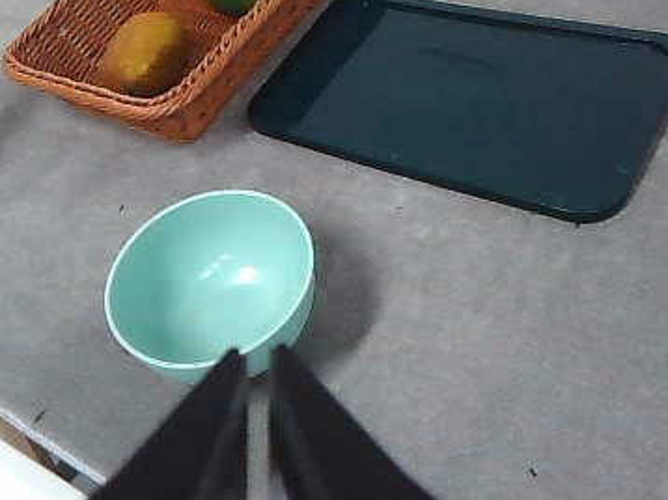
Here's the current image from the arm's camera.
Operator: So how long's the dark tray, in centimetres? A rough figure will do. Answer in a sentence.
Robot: Measured end to end, the dark tray is approximately 27 cm.
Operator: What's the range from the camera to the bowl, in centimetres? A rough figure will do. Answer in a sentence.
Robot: The depth of the bowl is 50 cm.
